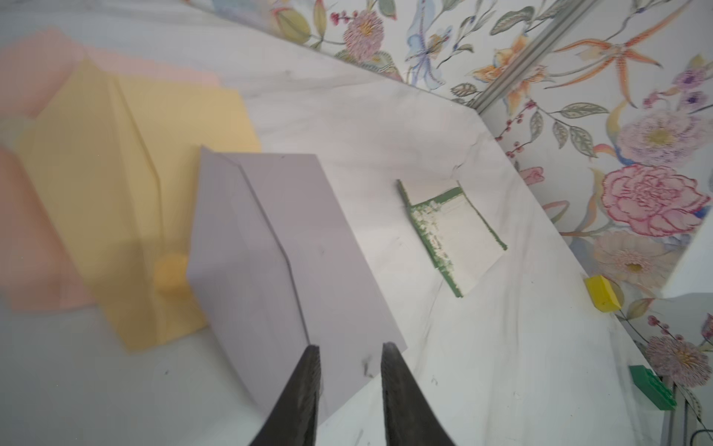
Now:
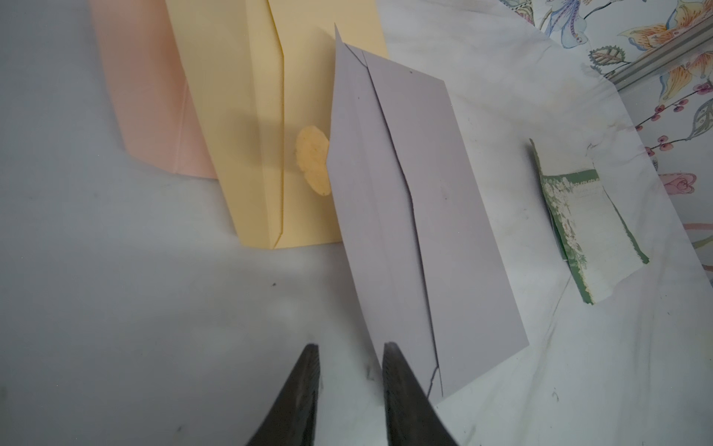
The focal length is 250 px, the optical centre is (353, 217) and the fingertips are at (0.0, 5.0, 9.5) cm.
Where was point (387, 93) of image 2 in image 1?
[260, 181]
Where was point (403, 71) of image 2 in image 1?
[275, 158]
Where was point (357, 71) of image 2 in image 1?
[230, 171]
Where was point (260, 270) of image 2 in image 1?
[150, 363]
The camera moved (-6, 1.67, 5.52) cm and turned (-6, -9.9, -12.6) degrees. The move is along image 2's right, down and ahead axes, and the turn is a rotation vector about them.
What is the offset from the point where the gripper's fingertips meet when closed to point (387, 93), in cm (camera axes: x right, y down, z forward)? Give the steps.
Match in image 1: (260, 181)
Lens distortion: small
With the camera's turn undone = (260, 181) rotated by (6, 9.9, 12.6) degrees = (317, 142)
Disparity in x = 317 - 387 = -70 px
Pixels from centre = 317 - 353 = -36 px
Depth = (focal length * move right - pixels from centre * move ahead) / disparity = (250 * (-6) - (-36) * 5.52) / (-70) = (-1500 - (-198.72)) / (-70) = -1301.28 / (-70) = 18.6 cm
Right of the camera: about 2.5 cm
Down from the camera: about -8.6 cm
From the fingertips = (right, down, depth) - fingertips = (2.5, -8.6, 18.6) - (0.0, 5.0, 9.5) = (2.5, -13.6, 9.1) cm
If I closed now, would that point be between the fingertips? no
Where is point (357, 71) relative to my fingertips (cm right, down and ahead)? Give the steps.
Match in image 1: (230, 171)
Lens distortion: small
With the camera's turn undone = (230, 171) rotated by (6, 9.9, 12.6) degrees = (292, 127)
Disparity in x = 292 - 357 = -65 px
Pixels from centre = 292 - 353 = -61 px
Depth = (focal length * move right - pixels from centre * move ahead) / disparity = (250 * (-6) - (-61) * 5.52) / (-65) = (-1500 - (-336.72)) / (-65) = -1163.28 / (-65) = 17.9 cm
Right of the camera: about 0.3 cm
Down from the camera: about -9.8 cm
From the fingertips = (right, down, depth) - fingertips = (0.3, -9.8, 17.9) - (0.0, 5.0, 9.5) = (0.3, -14.8, 8.4) cm
If I closed now, would that point be between the fingertips? no
